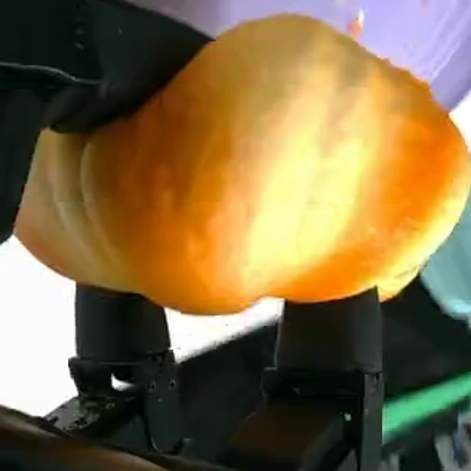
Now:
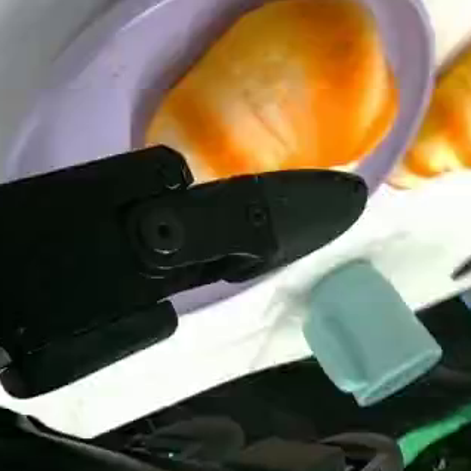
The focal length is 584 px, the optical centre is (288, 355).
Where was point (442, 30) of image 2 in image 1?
out of view
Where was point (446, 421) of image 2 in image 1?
out of view
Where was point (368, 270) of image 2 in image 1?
out of view
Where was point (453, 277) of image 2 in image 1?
out of view
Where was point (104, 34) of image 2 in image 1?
out of view
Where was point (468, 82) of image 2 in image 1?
out of view
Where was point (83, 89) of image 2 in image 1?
out of view
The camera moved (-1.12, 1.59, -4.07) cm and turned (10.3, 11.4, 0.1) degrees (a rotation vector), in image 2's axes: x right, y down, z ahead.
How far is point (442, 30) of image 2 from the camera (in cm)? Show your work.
Same point in image 1: out of view, so can't triangulate
Depth ≈ 27.3 cm
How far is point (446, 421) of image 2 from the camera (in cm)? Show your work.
Same point in image 1: out of view, so can't triangulate
Depth ≈ 100.1 cm
